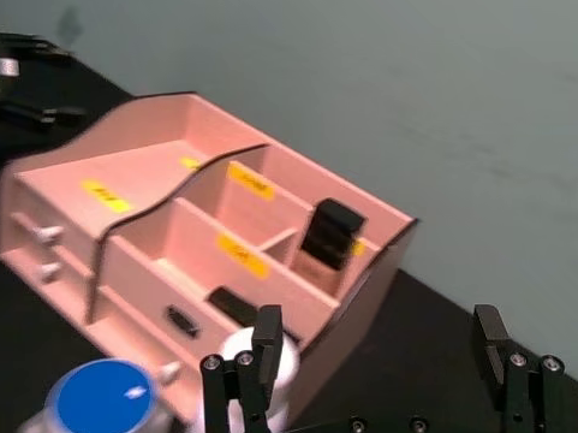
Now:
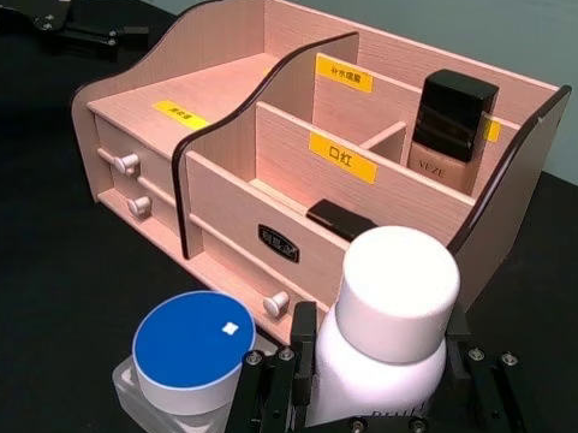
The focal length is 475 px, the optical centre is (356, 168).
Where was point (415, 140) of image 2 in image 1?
[301, 247]
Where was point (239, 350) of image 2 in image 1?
[140, 409]
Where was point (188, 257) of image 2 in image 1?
[90, 323]
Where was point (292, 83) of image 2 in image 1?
[208, 184]
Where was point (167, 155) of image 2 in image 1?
[92, 235]
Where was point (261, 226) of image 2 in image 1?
[169, 307]
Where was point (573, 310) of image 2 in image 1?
[404, 390]
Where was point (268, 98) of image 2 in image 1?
[186, 195]
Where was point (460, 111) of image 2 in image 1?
[337, 234]
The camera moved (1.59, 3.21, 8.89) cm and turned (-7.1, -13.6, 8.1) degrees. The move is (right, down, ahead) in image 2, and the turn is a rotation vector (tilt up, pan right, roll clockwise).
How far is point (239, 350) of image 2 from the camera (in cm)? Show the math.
Match in image 1: (140, 409)
Lens distortion: small
With the camera's turn undone = (140, 409) rotated by (7.1, 13.6, -8.1) degrees = (299, 343)
Disparity in x = 299 - 239 = 60 px
Pixels from centre = 299 - 356 = -57 px
Depth = (focal length * move right - pixels from centre * move ahead) / disparity = (475 * 1.59 - (-57) * 8.89) / 60 = (755.25 - (-506.73)) / 60 = 1261.98 / 60 = 21.0 cm
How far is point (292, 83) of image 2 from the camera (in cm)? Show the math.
Match in image 1: (208, 184)
Lens distortion: small
With the camera's turn undone = (208, 184) rotated by (7.1, 13.6, -8.1) degrees = (324, 138)
Disparity in y = 138 - 83 = 55 px
Pixels from centre = 138 - 168 = -30 px
Depth = (focal length * move down - pixels from centre * move ahead) / disparity = (475 * 3.21 - (-30) * 8.89) / 55 = (1524.75 - (-266.7)) / 55 = 1791.45 / 55 = 32.6 cm
